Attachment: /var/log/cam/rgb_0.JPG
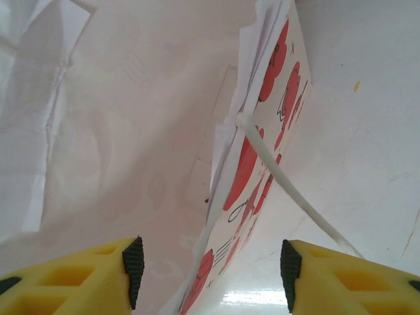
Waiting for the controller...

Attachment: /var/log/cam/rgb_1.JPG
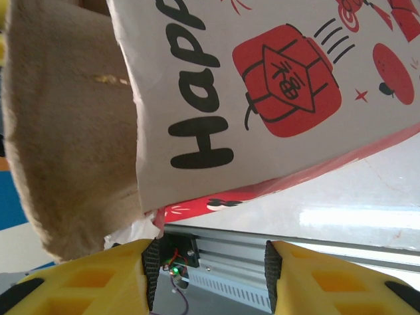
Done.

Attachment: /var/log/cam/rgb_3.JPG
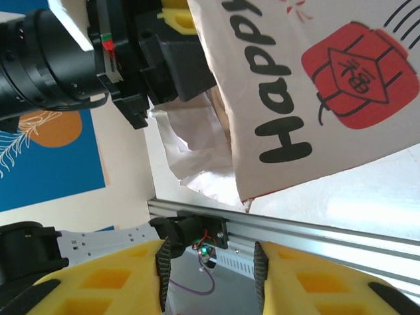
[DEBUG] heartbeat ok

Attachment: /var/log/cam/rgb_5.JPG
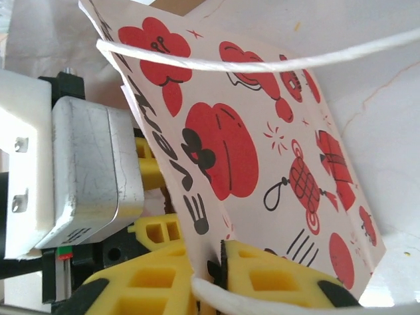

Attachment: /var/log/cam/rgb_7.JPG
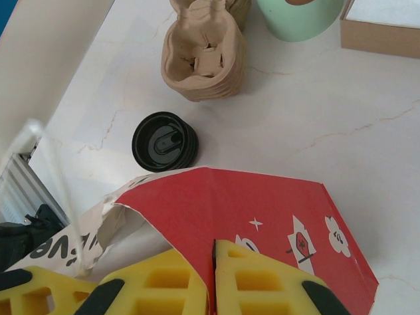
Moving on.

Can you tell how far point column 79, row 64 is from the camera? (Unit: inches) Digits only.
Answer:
26.4
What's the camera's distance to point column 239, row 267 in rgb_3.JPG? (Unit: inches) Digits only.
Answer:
21.8
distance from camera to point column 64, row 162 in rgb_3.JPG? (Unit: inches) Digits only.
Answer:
29.5
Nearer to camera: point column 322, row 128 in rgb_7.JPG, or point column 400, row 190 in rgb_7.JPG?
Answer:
point column 400, row 190 in rgb_7.JPG
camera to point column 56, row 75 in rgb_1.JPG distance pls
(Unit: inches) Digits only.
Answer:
3.2
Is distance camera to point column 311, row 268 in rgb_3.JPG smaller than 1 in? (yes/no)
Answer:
No
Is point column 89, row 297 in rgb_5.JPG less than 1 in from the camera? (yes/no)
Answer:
No
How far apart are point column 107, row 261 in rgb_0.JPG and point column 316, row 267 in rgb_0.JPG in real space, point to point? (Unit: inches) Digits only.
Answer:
2.3
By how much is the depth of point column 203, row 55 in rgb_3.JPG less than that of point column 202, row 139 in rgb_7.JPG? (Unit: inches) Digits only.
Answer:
10.2
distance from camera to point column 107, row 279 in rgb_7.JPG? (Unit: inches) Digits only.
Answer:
2.5
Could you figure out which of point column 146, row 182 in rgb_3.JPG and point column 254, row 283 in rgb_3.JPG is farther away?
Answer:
point column 146, row 182 in rgb_3.JPG
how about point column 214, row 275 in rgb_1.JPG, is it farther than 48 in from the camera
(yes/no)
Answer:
No
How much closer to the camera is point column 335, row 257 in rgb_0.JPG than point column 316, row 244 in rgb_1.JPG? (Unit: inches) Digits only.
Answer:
10.4
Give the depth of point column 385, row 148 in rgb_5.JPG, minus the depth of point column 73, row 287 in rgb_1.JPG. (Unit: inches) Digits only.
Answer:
8.3
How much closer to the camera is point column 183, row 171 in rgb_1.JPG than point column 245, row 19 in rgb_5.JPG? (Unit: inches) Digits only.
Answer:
11.0
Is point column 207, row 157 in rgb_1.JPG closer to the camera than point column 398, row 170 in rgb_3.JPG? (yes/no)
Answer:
Yes
